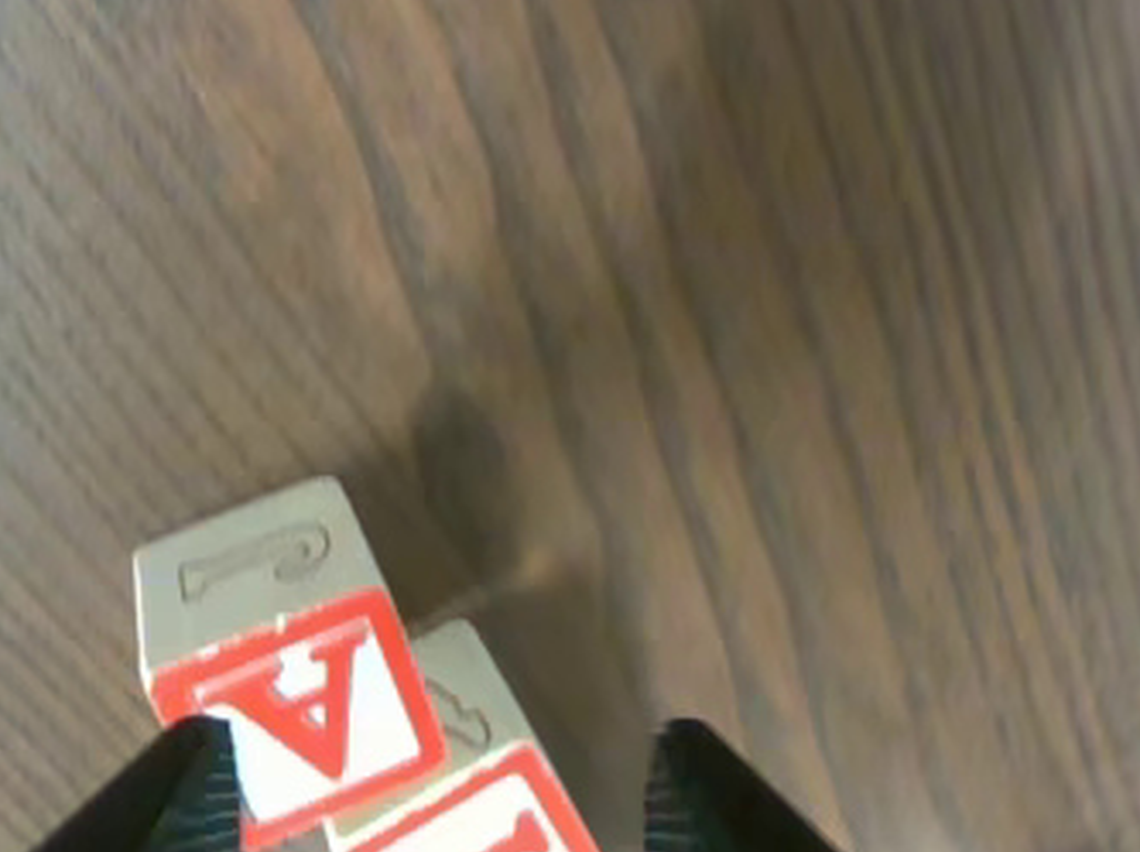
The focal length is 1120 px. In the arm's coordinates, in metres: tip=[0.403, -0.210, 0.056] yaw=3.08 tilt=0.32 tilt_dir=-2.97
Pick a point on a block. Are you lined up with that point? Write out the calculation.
Block: at (268, 631)
Spot straight below the gripper: (280, 459)
Offset right in the picture ≈ -0.006 m
Offset up in the picture ≈ -0.008 m
Picture right, in the arm's axes = (cos(yaw), sin(yaw)) = (cos(3.08), sin(3.08)) = (-0.998, 0.062)
Picture up, in the arm's axes = (-sin(yaw), cos(yaw)) = (-0.062, -0.998)
Move = offset right * picture right + offset up * picture up = -0.006 * (-0.998, 0.062) + (-0.008) * (-0.062, -0.998) = (0.006, 0.008) m
Target = tip + move = (0.403, -0.210) + (0.006, 0.008) = (0.409, -0.202) m
Distance to move = sqrt(0.006^2 + 0.008^2) = 0.010 m
Lined up (within 0.02 m)? 0.010 < 0.02, so yes
